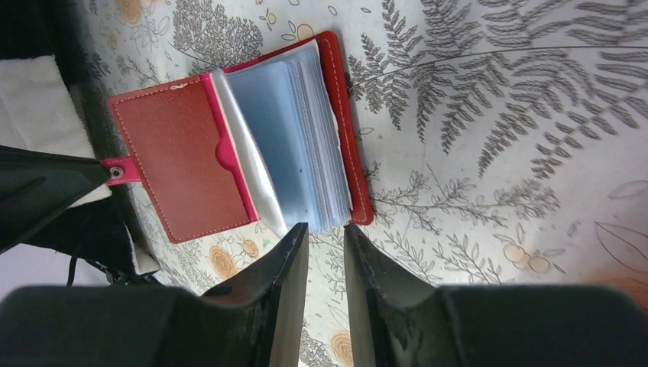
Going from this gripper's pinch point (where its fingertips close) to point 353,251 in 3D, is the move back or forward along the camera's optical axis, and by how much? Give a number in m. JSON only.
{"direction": "back", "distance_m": 0.044}

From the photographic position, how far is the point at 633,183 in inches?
4.60

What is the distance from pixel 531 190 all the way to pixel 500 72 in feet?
0.165

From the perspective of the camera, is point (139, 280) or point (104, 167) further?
point (139, 280)

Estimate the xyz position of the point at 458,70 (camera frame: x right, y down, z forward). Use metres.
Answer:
(0.055, -0.049, 0.137)

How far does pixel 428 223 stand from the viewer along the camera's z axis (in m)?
0.172

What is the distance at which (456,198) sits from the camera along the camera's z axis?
15.8 centimetres

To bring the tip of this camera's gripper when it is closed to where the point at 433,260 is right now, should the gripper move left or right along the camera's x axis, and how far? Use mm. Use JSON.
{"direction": "right", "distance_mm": 58}

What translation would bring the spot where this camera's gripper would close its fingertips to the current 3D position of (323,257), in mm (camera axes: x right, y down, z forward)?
(-2, 30, 80)

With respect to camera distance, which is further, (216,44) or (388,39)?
(216,44)

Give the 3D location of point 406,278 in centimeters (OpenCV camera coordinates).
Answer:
(2.0, 2.3, 8.2)

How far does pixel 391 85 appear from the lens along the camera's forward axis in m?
0.156

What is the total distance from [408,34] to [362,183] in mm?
77

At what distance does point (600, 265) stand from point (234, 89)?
0.599 ft

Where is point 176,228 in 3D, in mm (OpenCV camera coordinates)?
(-103, 28, 225)

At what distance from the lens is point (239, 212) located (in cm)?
22.0

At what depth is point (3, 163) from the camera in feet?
0.647

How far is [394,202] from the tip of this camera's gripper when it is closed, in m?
0.049

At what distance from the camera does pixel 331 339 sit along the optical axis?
10.19 inches

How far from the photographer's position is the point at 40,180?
21.1 cm

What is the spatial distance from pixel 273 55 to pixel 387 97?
7.3 centimetres

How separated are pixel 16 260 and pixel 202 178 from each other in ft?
2.066

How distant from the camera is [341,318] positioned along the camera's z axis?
242 millimetres

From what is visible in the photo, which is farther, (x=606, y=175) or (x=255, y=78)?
(x=255, y=78)

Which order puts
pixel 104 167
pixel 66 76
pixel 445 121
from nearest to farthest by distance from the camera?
pixel 445 121, pixel 104 167, pixel 66 76

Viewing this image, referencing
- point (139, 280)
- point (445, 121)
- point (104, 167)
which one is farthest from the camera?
point (139, 280)

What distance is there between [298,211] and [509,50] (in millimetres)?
122
